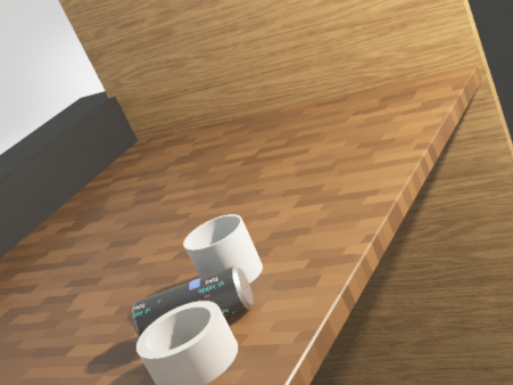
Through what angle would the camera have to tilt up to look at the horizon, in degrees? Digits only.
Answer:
21
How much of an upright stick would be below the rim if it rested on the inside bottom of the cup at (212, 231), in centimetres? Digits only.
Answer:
6.5
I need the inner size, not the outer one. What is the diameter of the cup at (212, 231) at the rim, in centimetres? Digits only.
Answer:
7.4
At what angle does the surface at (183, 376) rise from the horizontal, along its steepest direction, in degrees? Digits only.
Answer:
90
